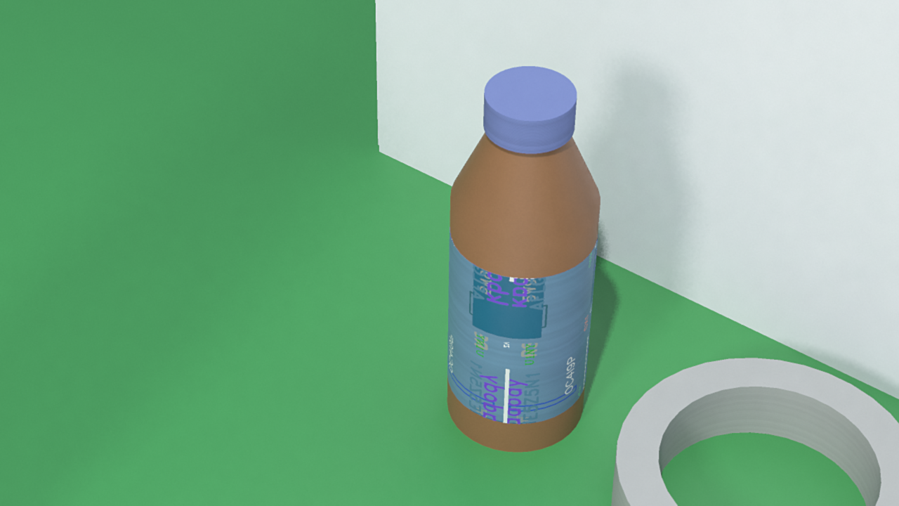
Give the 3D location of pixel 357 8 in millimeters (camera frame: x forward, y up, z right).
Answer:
(880, 118, -44)

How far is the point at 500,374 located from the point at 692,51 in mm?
135

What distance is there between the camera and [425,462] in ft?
2.168

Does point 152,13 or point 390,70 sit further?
point 152,13

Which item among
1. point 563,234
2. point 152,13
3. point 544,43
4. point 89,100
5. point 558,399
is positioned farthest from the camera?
point 152,13

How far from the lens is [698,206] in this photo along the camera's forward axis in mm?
697

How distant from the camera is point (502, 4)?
70.3cm

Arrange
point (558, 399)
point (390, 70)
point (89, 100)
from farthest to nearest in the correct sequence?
point (89, 100)
point (390, 70)
point (558, 399)

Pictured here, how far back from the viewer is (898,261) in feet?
2.137

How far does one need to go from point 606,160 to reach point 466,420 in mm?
121

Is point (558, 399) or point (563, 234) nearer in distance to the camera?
point (563, 234)

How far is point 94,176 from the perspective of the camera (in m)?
0.781

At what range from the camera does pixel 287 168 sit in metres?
0.787

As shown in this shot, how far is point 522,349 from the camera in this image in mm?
630

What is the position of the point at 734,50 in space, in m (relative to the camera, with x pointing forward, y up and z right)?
(0.645, 0.071, 0.100)

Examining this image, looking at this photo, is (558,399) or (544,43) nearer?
(558,399)

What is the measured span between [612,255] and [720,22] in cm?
13.2

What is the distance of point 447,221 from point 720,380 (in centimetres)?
15.4

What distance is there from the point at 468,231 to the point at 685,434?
0.394 ft

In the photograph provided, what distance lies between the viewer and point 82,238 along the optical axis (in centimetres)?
75.1

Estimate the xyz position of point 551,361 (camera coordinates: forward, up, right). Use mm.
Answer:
(638, -38, 36)

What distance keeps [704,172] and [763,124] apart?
0.038m

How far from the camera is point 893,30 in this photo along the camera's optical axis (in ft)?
1.969
